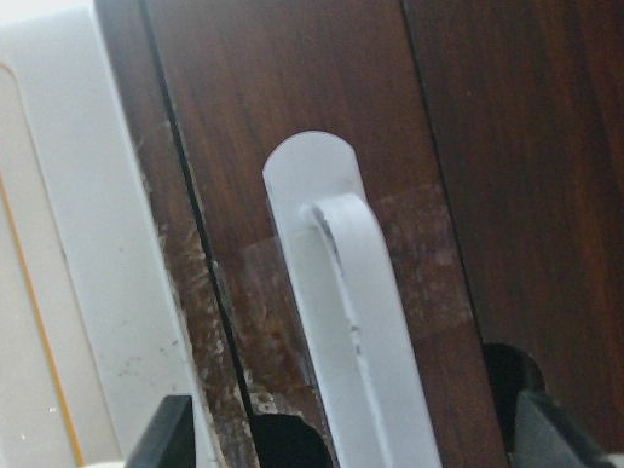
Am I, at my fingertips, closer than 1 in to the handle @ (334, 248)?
No.

